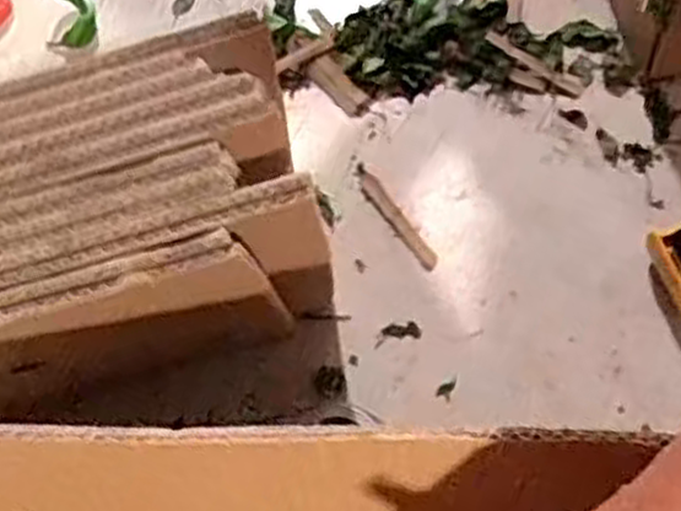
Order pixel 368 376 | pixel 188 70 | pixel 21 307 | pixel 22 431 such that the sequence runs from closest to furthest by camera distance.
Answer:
pixel 22 431 < pixel 21 307 < pixel 188 70 < pixel 368 376

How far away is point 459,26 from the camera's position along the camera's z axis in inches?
30.06

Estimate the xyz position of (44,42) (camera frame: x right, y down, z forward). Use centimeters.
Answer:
(-26.0, -18.8, 83.3)

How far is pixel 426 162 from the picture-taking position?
746 millimetres

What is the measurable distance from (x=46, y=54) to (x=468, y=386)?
0.471 m

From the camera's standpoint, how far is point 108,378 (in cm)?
67.9

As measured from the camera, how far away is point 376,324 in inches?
27.73

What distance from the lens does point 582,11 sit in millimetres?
772

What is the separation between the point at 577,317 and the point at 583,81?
201 millimetres

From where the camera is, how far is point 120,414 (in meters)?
0.675

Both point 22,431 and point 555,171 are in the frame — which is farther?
point 555,171

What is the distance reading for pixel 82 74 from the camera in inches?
15.05

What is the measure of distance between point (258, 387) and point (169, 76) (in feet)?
1.179

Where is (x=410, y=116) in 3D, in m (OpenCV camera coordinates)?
(0.058, -0.116, 0.768)

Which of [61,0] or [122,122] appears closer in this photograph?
[122,122]

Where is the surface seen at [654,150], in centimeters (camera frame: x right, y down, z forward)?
(25.1, -8.4, 72.9)

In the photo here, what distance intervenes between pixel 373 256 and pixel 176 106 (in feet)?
1.218

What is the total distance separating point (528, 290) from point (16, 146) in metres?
0.433

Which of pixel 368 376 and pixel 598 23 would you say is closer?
pixel 368 376

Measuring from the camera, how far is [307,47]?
2.579ft

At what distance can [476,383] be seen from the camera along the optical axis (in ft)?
2.221

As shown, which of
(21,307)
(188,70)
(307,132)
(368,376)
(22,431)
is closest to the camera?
(22,431)

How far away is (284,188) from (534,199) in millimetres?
415
